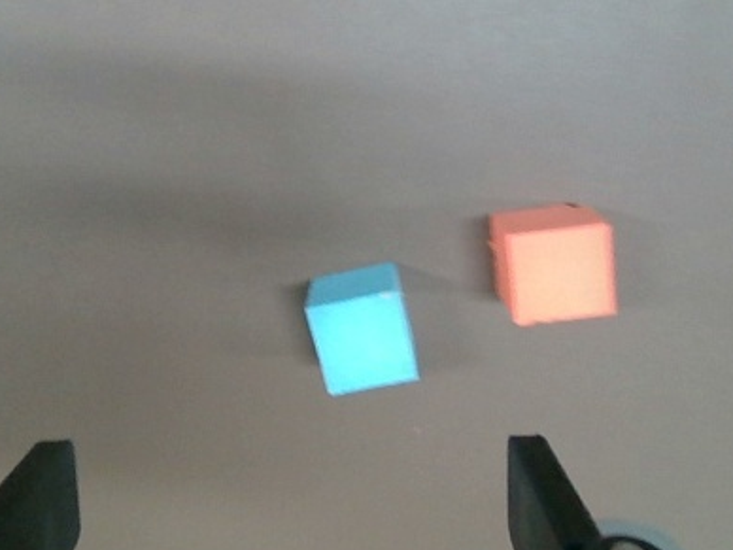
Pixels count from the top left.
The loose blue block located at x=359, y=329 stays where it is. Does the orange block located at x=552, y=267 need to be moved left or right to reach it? Left
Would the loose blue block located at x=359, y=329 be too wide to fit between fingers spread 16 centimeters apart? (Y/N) N
